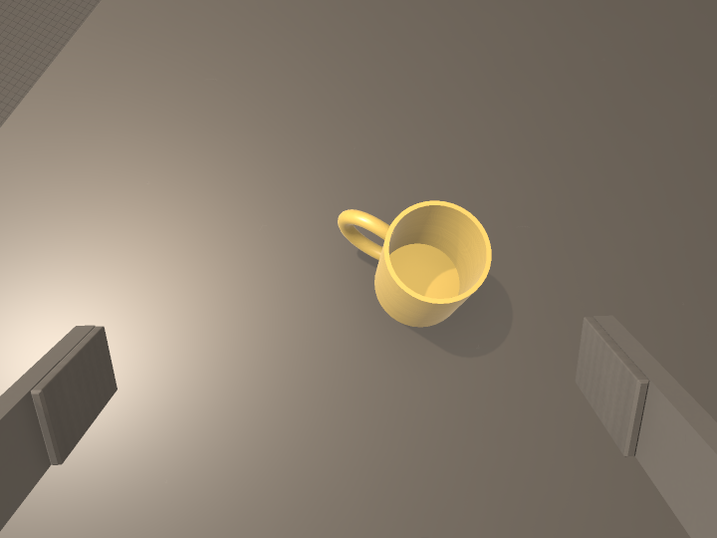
Input: How far does the camera sit from the surface at (638, 171) in cm? Roughly is fine.
Output: 45 cm
Input: What's the camera's distance to the mug @ (423, 259) in cm? Roughly is fine.
Output: 41 cm
Input: The surface at (248, 409) further away than the surface at (80, 75)?
Output: no
Input: Report the depth value at the surface at (488, 357). [cm] Roughly is fine.
Output: 40 cm
Input: Quick one: depth of the surface at (712, 245) in cm? Roughly is fine.
Output: 43 cm
Input: Depth estimate for the surface at (590, 416), please. [cm] Roughly is fine.
Output: 39 cm
Input: Estimate the camera's range to the surface at (176, 396). [cm] Roughly is fine.
Output: 38 cm
